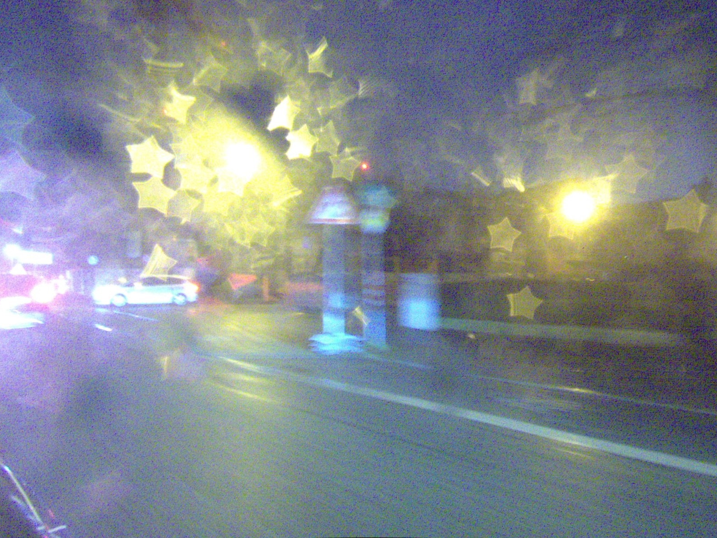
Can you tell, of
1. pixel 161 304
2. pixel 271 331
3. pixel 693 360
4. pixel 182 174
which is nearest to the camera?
pixel 693 360

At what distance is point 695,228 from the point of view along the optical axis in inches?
470

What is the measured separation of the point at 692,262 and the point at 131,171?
3773cm

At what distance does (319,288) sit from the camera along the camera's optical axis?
17405 mm

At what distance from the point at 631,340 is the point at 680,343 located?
2.76 ft

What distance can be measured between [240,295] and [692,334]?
26.6 metres

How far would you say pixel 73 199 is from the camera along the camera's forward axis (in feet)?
110

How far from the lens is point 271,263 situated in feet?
120

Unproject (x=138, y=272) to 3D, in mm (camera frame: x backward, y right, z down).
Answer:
(-28739, -13835, 234)

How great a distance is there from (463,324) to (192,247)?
22210 mm

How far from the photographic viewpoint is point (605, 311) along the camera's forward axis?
9.40 metres

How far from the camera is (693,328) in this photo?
8.27 meters

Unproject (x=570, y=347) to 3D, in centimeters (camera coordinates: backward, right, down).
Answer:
(-925, 446, 160)

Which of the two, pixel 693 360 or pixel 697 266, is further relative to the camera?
pixel 697 266

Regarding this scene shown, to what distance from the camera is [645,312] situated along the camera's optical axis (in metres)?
8.90

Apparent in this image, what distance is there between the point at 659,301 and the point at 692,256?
485cm

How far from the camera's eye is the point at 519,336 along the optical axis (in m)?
10.3

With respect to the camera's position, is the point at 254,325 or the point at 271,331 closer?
the point at 271,331

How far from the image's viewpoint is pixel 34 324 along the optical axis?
11.7 meters

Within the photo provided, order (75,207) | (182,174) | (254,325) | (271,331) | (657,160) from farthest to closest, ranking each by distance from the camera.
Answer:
(182,174), (75,207), (254,325), (271,331), (657,160)

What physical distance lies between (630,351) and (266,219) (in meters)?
32.7

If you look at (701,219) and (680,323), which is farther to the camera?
(701,219)

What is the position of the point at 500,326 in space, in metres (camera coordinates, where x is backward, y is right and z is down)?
(-10.71, 3.43, 1.34)
